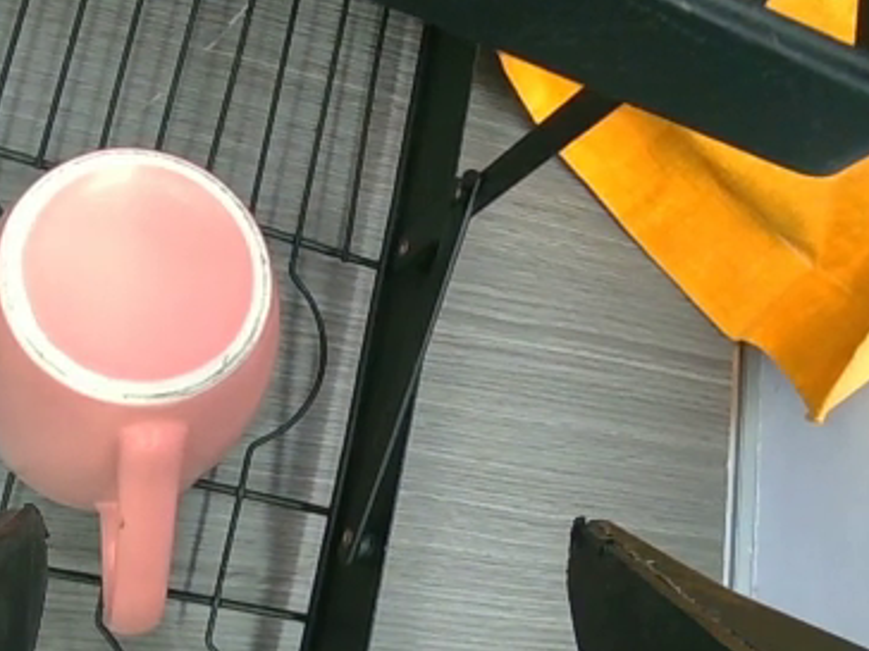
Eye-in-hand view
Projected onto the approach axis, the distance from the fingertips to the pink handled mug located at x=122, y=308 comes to 6 centimeters.
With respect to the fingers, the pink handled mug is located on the left.
